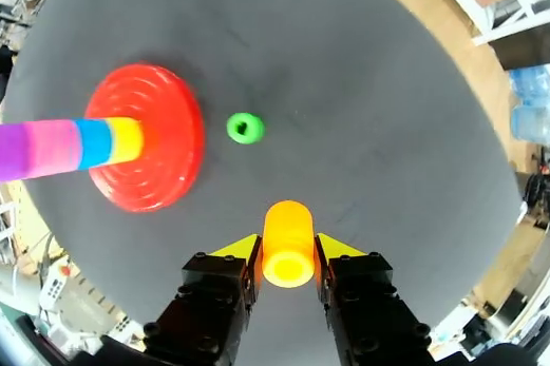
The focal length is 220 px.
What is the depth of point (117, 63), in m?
0.199
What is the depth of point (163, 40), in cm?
20.2
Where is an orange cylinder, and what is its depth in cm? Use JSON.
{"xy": [288, 266], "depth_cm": 9.7}
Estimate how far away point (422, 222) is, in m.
0.260
